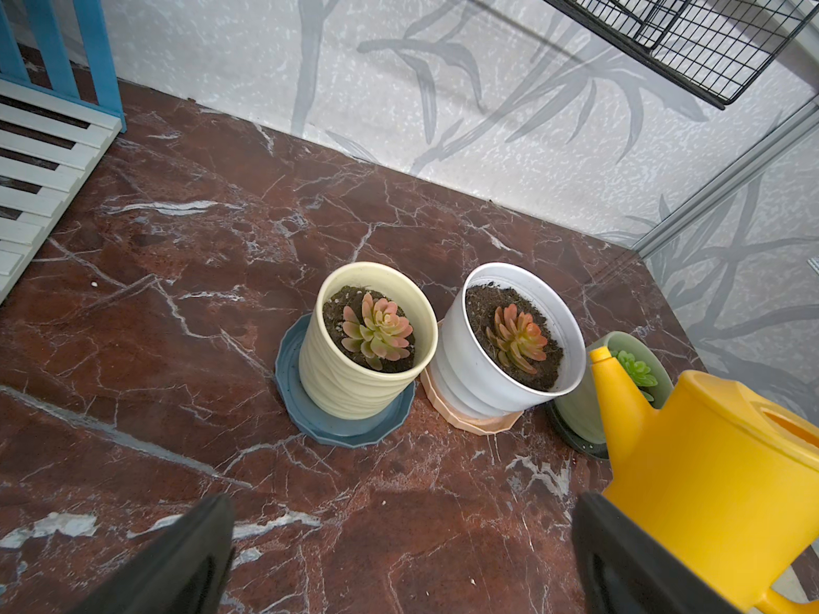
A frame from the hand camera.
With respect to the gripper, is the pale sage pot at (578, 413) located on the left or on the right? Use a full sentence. In the photo, the pale sage pot at (578, 413) is found to the right of the gripper.
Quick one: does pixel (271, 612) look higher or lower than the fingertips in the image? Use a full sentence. Pixel (271, 612) is lower in the image.
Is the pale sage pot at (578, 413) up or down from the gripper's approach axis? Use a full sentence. To aim directly at the pale sage pot at (578, 413), the end effector must shift, in its own frame, down.
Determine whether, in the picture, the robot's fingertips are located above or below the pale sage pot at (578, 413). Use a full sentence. The robot's fingertips appear below the pale sage pot at (578, 413) in the picture.
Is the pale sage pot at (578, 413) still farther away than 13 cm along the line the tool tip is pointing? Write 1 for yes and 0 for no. 1
